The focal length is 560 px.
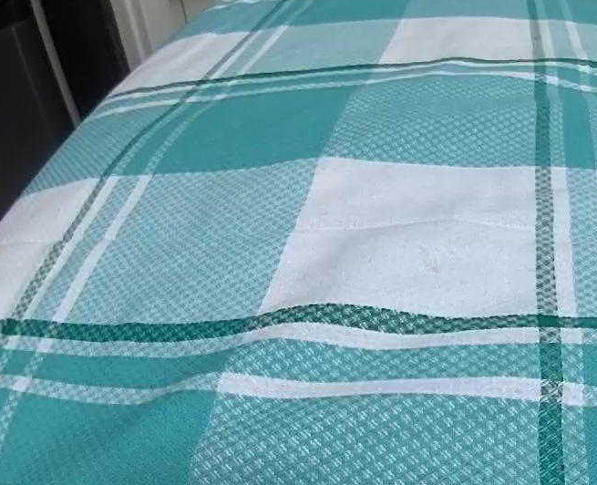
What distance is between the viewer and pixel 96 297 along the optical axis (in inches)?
7.19

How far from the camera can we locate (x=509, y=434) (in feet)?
0.363

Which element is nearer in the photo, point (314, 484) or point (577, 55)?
point (314, 484)

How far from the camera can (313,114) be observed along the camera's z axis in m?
0.241

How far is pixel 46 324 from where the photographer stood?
0.588 feet

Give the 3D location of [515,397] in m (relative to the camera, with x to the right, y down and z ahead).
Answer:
(0.049, 0.035, 0.117)

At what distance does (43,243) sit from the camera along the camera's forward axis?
0.216 meters

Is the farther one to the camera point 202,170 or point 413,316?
point 202,170

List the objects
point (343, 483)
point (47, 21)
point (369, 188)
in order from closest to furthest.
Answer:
point (343, 483) → point (369, 188) → point (47, 21)

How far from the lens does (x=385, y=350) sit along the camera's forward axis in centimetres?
13.6

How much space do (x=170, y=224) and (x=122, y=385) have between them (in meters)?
0.067

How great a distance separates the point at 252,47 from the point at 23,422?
251 mm

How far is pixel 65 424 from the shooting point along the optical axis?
0.145 metres

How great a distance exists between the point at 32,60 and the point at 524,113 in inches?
26.53

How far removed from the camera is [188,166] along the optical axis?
230mm

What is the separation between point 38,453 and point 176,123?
0.169 metres

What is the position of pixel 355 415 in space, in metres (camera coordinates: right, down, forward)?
(0.012, 0.039, 0.123)

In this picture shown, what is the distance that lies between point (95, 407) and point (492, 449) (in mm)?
107

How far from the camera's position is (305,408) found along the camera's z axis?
0.416 feet

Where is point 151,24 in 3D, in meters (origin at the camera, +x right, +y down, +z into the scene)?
(-0.189, -0.266, 0.633)

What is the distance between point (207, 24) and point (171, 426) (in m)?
0.339

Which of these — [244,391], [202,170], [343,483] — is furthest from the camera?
[202,170]

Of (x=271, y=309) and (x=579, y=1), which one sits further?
(x=579, y=1)
